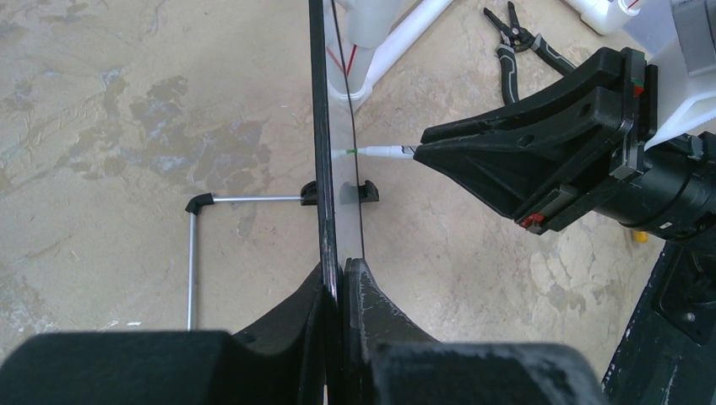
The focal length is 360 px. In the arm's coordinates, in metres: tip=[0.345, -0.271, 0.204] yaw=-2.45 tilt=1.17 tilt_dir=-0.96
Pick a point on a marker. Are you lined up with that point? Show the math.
Marker: pixel (396, 152)
Going straight down, the gripper lands at: (312, 296)
Error right in the image ≈ 0.050 m
Error up in the image ≈ 0.100 m
Image right, in the arm's axes = (cos(yaw), sin(yaw)) = (cos(-2.45), sin(-2.45)) = (-0.770, -0.638)
Image up, in the arm's axes = (-sin(yaw), cos(yaw)) = (0.638, -0.770)
Move = error right × image right + error up × image up = 0.050 × (-0.770, -0.638) + 0.100 × (0.638, -0.770) = (0.025, -0.109) m
Target = tip + move = (0.345, -0.271) + (0.025, -0.109) = (0.370, -0.380) m
Distance to move = √(0.025² + (-0.109)²) = 0.112 m
Lined up (within 0.02 m)? 0.112 ≥ 0.02, so no
